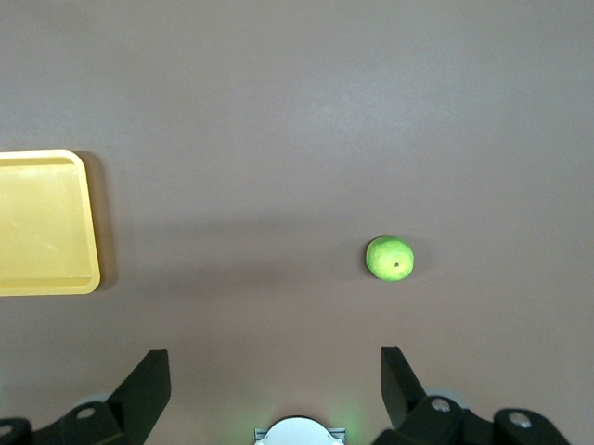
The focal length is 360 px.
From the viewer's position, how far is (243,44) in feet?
1.961

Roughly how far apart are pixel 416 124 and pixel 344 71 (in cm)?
15.1

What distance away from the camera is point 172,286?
0.685 meters

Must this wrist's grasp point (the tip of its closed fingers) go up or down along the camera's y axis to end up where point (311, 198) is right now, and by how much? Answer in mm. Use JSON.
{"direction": "up", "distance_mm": 105}

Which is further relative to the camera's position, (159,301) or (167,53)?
(159,301)

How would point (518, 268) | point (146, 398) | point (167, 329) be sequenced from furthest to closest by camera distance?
point (167, 329), point (518, 268), point (146, 398)

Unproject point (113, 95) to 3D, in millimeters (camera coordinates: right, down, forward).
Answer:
(-324, -225, 622)

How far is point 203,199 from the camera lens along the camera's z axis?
0.651m

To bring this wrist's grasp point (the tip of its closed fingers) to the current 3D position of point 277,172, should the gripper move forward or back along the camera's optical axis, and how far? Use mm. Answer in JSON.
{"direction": "forward", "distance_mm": 473}

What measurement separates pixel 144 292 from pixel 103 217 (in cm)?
16.1

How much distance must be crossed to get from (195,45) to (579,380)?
37.17 inches

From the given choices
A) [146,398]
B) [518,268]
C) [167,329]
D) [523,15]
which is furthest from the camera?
[167,329]

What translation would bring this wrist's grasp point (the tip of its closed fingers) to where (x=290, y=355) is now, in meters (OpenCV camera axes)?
(-0.005, 0.199, 0.540)

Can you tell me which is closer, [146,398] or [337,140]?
[146,398]

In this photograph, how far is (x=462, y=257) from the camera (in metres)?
0.654

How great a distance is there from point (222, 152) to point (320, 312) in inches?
13.72

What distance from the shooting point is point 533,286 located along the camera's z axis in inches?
25.97

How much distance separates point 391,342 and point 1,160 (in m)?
0.785

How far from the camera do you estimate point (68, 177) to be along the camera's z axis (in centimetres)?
64.7

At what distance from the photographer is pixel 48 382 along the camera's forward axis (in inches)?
28.95

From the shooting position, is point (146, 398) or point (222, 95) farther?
point (222, 95)

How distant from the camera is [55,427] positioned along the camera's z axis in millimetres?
104

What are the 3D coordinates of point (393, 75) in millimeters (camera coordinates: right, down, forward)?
(159, -249, 598)

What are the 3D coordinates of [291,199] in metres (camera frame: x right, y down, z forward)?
(-0.013, -0.043, 0.646)

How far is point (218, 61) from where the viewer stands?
605 millimetres

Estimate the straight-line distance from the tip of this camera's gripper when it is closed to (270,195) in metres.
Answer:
0.496

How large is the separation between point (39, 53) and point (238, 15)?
35.0 cm
